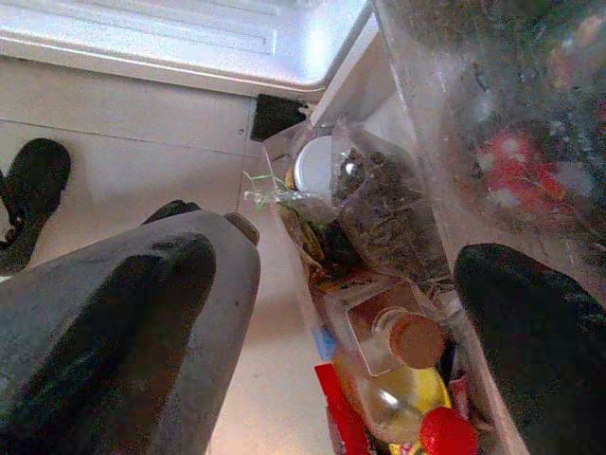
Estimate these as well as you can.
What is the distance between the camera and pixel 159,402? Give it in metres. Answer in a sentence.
Pixel 159,402 appears at a camera distance of 0.074m.
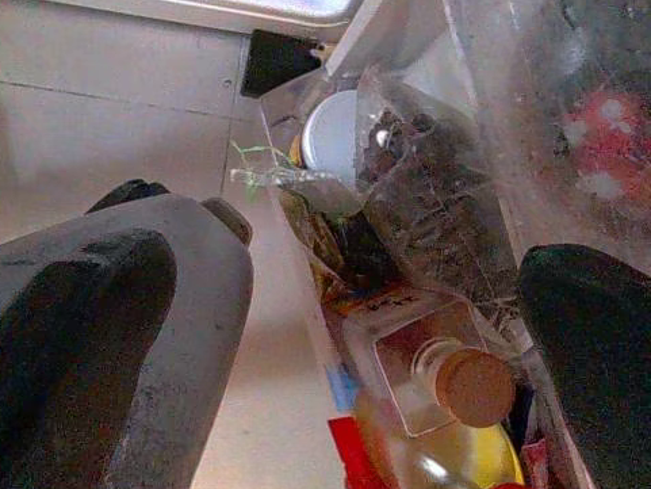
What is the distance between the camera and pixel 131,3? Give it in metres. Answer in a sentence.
Pixel 131,3 appears at a camera distance of 0.544m.
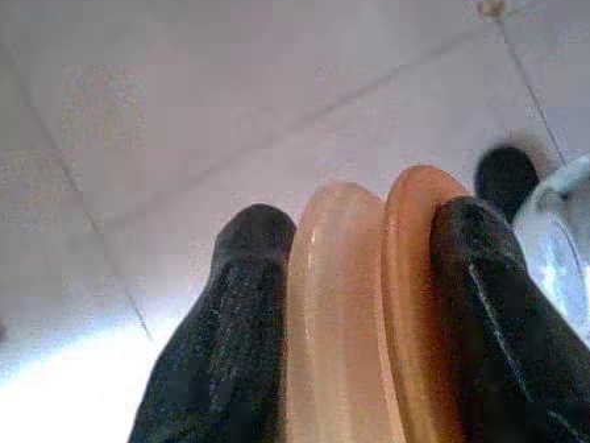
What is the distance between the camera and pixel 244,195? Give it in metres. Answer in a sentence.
Pixel 244,195 appears at a camera distance of 0.675m.
